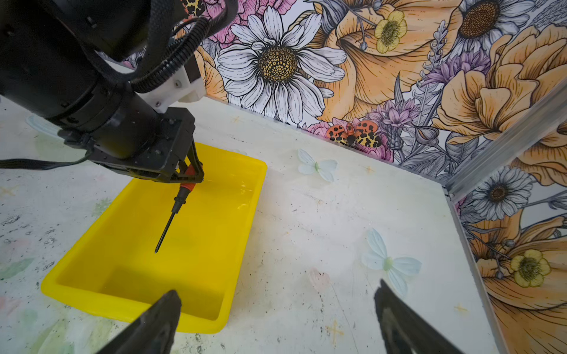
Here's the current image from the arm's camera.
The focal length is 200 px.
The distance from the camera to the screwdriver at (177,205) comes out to 26 cm.
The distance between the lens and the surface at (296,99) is 54 cm.
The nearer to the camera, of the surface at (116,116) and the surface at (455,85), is the surface at (116,116).
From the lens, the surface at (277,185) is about 42 cm away.
